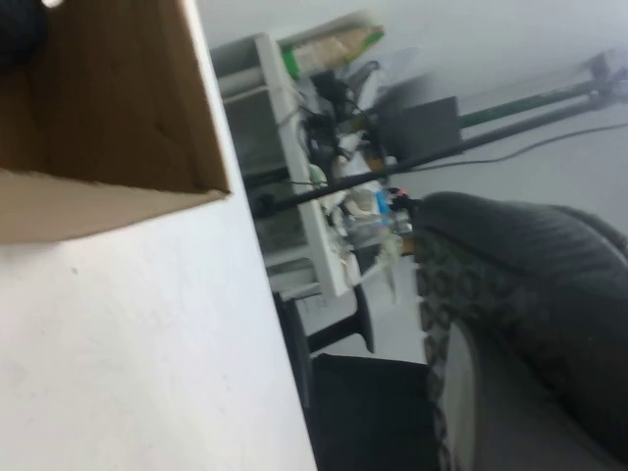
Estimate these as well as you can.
**camera to the box at (119, 118) distance pls
Give it in cm. Answer in a sentence.**
The box at (119, 118) lies at roughly 40 centimetres from the camera.

**At what distance from the camera does the point at (264, 242) appear? Give it in cm. Answer in a sentence.**
The distance from the camera to the point at (264, 242) is 233 centimetres.

**Give me the depth of the point at (18, 405). Give it in cm. Answer in a sentence.**
The distance between the lens and the point at (18, 405) is 34 centimetres.

**The point at (401, 228) vs the point at (159, 58), which is nearer the lens? Answer in a sentence.**
Of the point at (401, 228) and the point at (159, 58), nearest the camera position is the point at (159, 58).

**Along the viewing direction, how far away is the point at (525, 44)? Give it in cm. Answer in a sentence.**
Relative to the camera, the point at (525, 44) sits at a depth of 186 centimetres.

**What is the depth value of the point at (332, 248)? Give it in cm. Answer in a sentence.**
The point at (332, 248) sits 134 centimetres from the camera.

**Please report the distance between the lens and the point at (294, 361). Give it in cm. Answer in a sentence.**
Seen from the camera, the point at (294, 361) lies at a depth of 128 centimetres.

